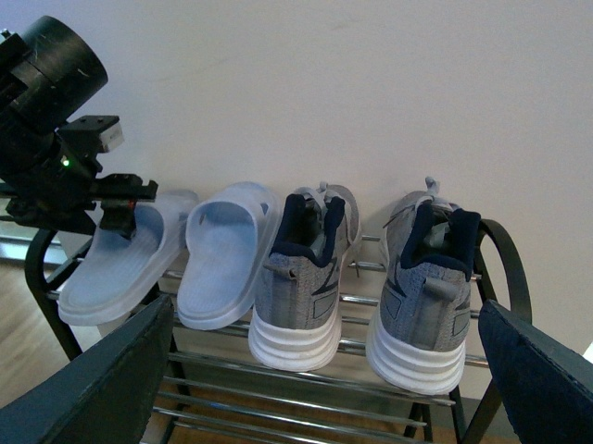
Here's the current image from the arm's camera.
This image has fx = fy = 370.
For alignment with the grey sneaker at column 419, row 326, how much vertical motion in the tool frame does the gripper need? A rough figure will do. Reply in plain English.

Around 0.13m down, I think.

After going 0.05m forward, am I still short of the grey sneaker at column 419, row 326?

Yes

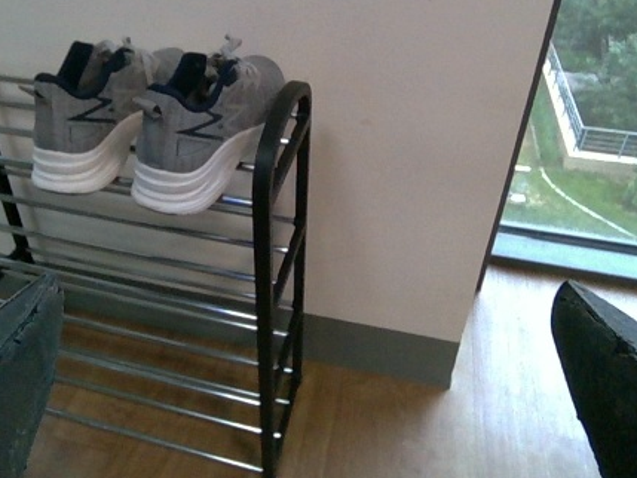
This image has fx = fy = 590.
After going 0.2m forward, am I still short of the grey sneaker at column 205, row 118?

Yes

